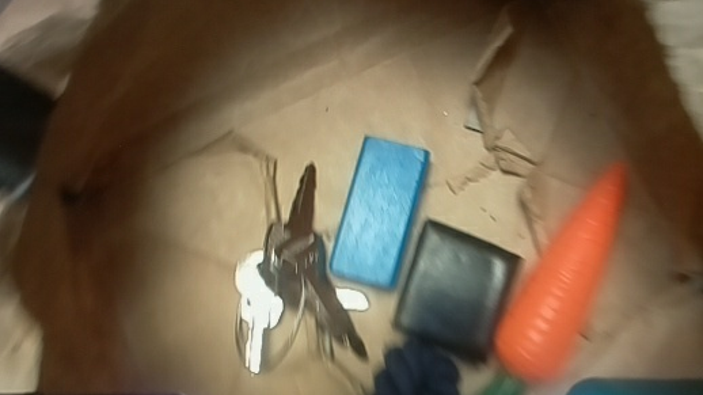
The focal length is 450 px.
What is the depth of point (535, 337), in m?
0.167
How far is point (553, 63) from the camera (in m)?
0.192
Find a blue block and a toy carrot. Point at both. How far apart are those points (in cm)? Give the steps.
Blue block: pixel (386, 187), depth ≈ 18.6 cm
Toy carrot: pixel (543, 321), depth ≈ 16.8 cm
Offset across the image ≈ 7.9 cm
Depth offset = 18.6 − 16.8 = 1.8 cm
Distance = √(offset across the image² + depth offset²) = √(7.9² + 1.8²) = 8.1 cm
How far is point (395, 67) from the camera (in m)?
0.199
